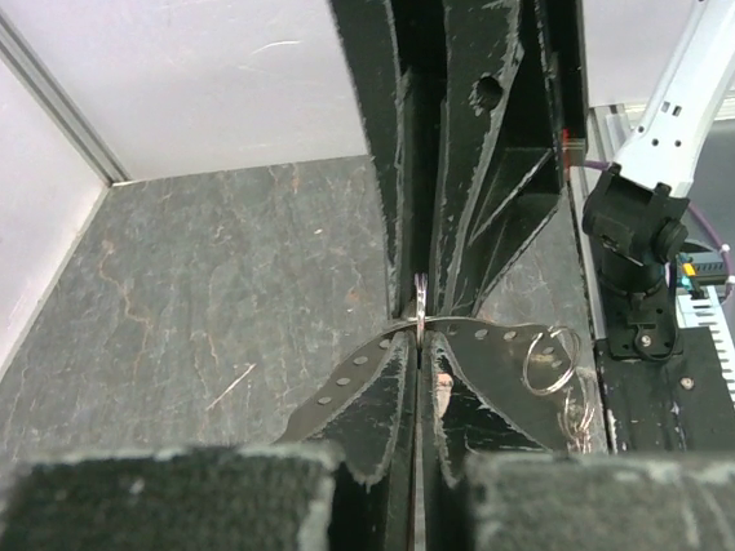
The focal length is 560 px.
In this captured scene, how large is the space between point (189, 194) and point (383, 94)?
0.761m

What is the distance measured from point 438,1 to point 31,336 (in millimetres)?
769

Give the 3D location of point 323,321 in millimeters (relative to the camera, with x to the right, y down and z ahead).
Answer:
(-49, 54, 655)

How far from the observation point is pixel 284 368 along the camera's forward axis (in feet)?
2.065

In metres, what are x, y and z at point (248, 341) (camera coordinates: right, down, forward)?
(-0.135, 0.076, 0.665)

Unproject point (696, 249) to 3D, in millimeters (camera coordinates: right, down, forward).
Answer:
(362, -29, 578)

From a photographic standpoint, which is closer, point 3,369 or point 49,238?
point 3,369

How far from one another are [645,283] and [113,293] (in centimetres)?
65.8

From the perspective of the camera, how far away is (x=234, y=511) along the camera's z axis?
0.107 ft

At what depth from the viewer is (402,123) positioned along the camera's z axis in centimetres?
16.4

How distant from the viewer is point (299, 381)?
2.010 ft

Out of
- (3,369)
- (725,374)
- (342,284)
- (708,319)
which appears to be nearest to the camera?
(725,374)

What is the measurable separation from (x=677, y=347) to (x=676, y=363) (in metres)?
0.015

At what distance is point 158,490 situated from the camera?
34mm

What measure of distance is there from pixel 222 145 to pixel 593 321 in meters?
0.624

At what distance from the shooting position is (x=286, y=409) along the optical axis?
23.45 inches

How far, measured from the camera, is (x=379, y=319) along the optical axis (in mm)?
636

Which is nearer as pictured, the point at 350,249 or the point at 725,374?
the point at 725,374

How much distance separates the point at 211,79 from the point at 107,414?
0.465 m

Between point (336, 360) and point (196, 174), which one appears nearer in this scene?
point (336, 360)

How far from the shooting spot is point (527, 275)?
62.0cm

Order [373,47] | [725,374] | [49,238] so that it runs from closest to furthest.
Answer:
[373,47] → [725,374] → [49,238]

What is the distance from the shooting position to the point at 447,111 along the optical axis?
155mm
